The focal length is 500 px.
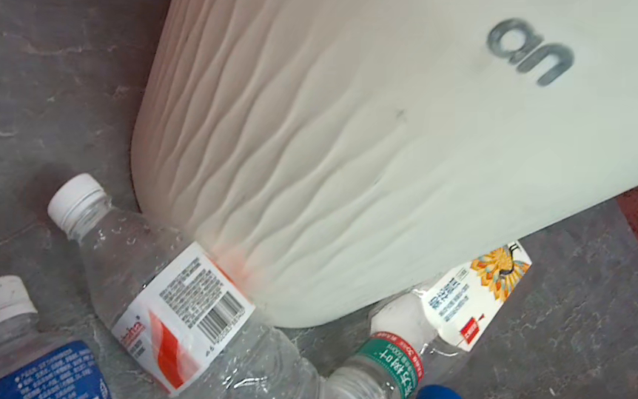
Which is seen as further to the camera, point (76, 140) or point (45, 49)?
point (45, 49)

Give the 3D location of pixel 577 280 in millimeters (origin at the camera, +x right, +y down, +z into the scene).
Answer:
(255, 81, 576)

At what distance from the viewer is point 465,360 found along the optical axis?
42.9cm

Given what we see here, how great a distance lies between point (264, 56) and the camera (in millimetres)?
197

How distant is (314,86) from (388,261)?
9.7 centimetres

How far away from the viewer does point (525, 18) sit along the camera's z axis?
0.15 metres

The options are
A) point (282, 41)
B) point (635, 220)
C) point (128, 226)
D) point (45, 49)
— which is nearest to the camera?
point (282, 41)

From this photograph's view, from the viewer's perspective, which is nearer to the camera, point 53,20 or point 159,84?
point 159,84

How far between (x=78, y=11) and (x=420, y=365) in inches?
13.69

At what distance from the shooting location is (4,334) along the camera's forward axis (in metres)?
0.20

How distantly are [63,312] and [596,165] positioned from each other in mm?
257

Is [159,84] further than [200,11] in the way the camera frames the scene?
Yes

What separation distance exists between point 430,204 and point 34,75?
0.28 metres

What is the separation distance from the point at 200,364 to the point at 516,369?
0.32m

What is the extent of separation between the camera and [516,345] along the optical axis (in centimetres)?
47.3

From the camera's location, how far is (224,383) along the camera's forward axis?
240 millimetres

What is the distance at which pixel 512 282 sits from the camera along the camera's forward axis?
398 millimetres

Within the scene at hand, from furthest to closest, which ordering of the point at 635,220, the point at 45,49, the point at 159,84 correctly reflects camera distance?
the point at 635,220, the point at 45,49, the point at 159,84

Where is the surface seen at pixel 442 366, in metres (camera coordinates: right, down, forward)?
(0.076, 0.103, 0.342)

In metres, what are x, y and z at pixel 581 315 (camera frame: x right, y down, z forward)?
(0.247, 0.110, 0.549)

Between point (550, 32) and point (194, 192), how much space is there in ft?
0.57

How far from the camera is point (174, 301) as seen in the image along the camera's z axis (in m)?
0.24

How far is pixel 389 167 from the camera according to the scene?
0.652 feet
